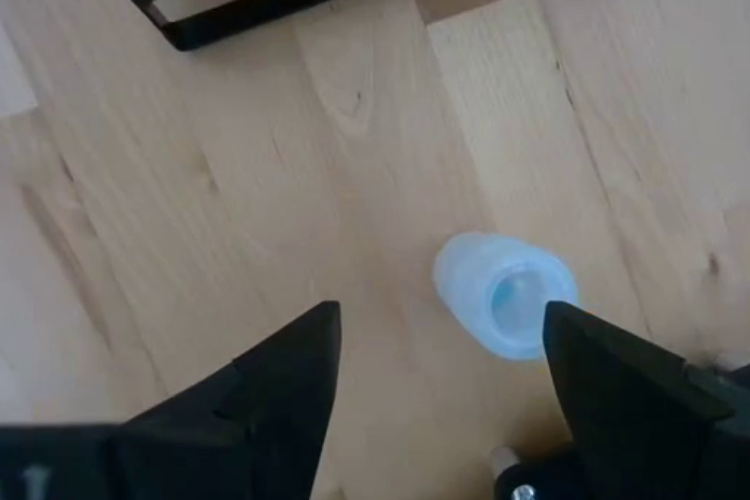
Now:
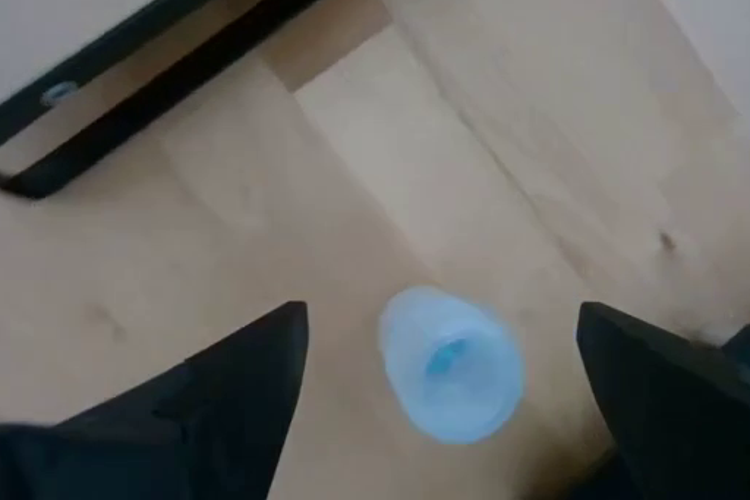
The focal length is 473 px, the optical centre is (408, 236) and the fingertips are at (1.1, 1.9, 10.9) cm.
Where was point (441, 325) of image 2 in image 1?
[514, 256]
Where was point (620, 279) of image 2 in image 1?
[663, 287]
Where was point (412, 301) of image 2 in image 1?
[473, 243]
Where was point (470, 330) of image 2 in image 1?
[540, 265]
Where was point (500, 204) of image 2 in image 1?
[577, 185]
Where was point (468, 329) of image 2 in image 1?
[537, 263]
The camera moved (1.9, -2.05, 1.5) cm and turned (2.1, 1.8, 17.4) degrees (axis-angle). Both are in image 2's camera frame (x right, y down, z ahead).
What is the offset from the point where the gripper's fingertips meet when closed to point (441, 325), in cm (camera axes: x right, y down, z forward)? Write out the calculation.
In image 1: (514, 256)
Lens distortion: small
Corrected for the turn = (514, 256) rotated by (-2.1, -1.8, -17.4) degrees = (503, 243)
Parallax in y = 243 - 325 = -82 px
Pixels from centre = 243 - 236 = 7 px
Depth = (focal length * move down - pixels from centre * move ahead) / parallax = (473 * (-2.05) - 7 * 1.5) / (-82) = (-969.65 - 10.5) / (-82) = -980.15 / (-82) = 12.0 cm
Right of the camera = (x - centre x) * depth / focal length = (441 - 408) * 12.0 / 473 = 0.8 cm
Down from the camera = (y - centre y) * depth / focal length = (325 - 236) * 12.0 / 473 = 2.3 cm
From the fingertips = (right, down, depth) - fingertips = (0.8, 2.3, 12.0) - (1.1, 1.9, 10.9) = (-0.3, 0.4, 1.1) cm
Is that point where the fingertips would close? maybe
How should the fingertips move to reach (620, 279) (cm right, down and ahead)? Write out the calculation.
In image 1: (663, 287)
Lens distortion: small
Corrected for the turn = (663, 287) rotated by (-2.1, -1.8, -17.4) degrees = (651, 228)
Parallax in y = 228 - 279 = -51 px
Pixels from centre = 228 - 236 = -8 px
Depth = (focal length * move down - pixels from centre * move ahead) / parallax = (473 * (-2.05) - (-8) * 1.5) / (-51) = (-969.65 - (-12)) / (-51) = -957.65 / (-51) = 18.8 cm
Right of the camera = (x - centre x) * depth / focal length = (620 - 408) * 18.8 / 473 = 8.4 cm
Down from the camera = (y - centre y) * depth / focal length = (279 - 236) * 18.8 / 473 = 1.7 cm
From the fingertips = (right, down, depth) - fingertips = (8.4, 1.7, 18.8) - (1.1, 1.9, 10.9) = (7.3, -0.2, 7.9) cm
Is that point where the fingertips would close? no
